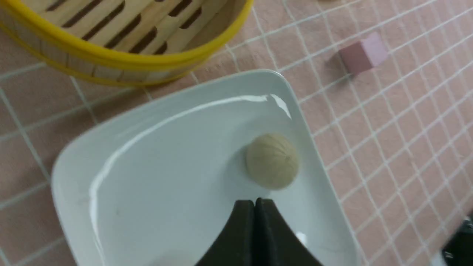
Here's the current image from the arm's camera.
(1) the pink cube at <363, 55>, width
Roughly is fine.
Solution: 34 millimetres
